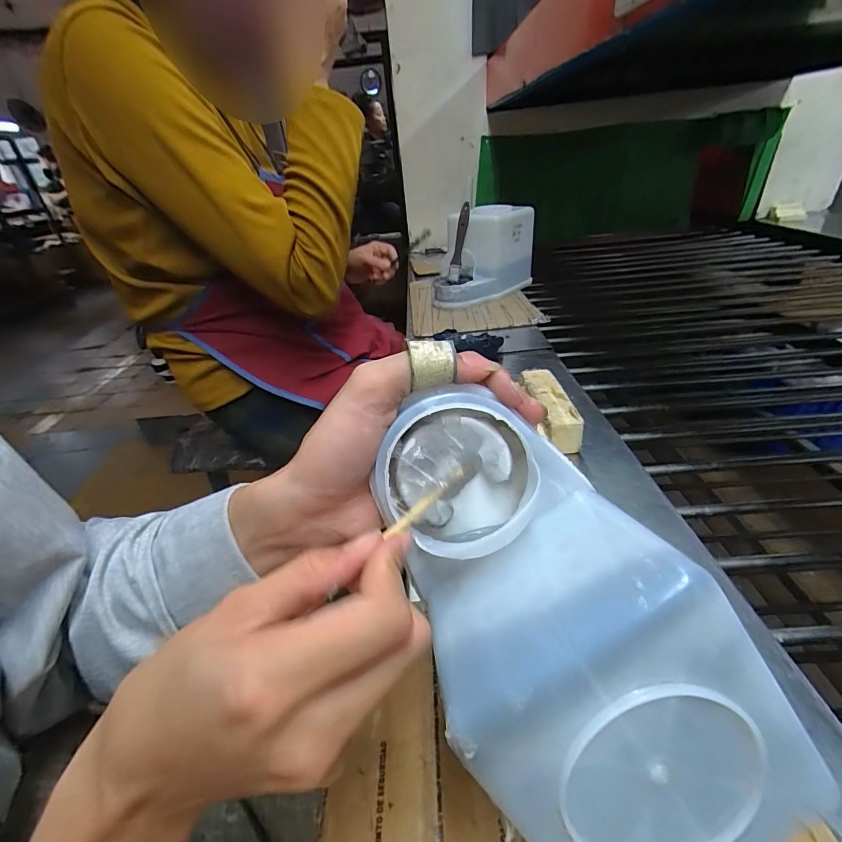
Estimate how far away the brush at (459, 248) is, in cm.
83.5
